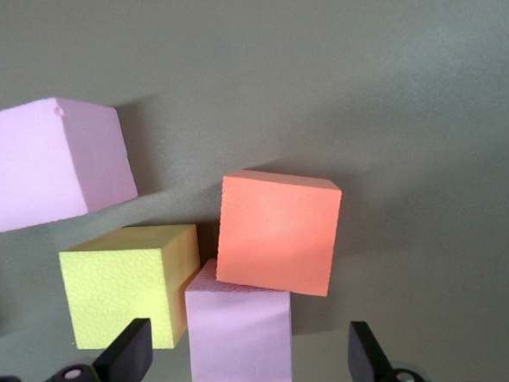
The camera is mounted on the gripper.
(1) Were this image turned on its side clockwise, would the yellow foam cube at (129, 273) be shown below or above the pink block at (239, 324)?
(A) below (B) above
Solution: (B)
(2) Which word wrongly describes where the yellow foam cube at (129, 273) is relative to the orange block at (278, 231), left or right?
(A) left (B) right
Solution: (B)
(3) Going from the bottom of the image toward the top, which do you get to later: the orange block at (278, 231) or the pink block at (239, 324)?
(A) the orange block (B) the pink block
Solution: (A)
